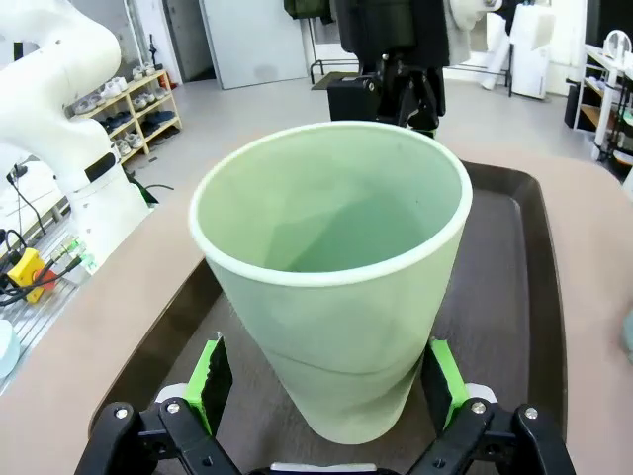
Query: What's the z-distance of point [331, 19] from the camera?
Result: around 127 in
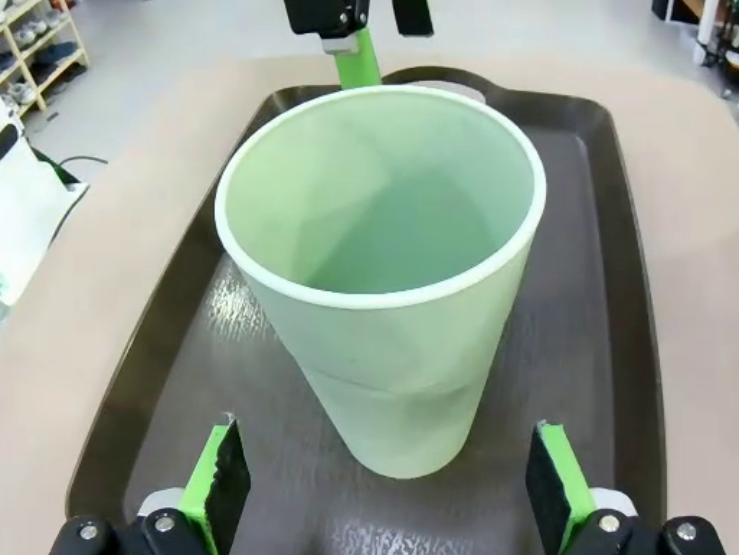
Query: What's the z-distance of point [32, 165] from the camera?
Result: around 20 in
